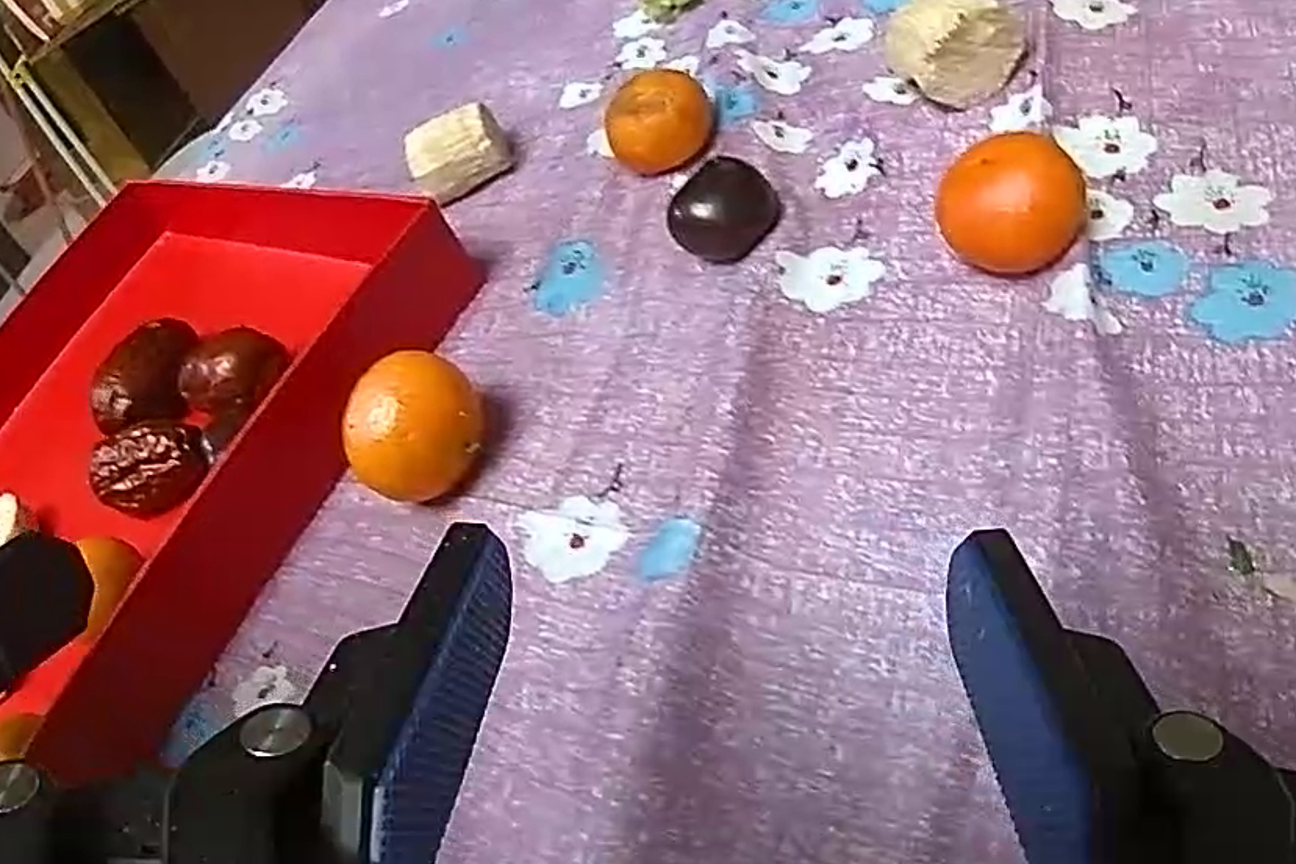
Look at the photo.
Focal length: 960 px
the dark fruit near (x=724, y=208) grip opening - 3 centimeters
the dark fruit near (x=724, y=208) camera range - 24 centimeters
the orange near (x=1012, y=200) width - 3 centimeters
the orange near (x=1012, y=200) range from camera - 20 centimeters
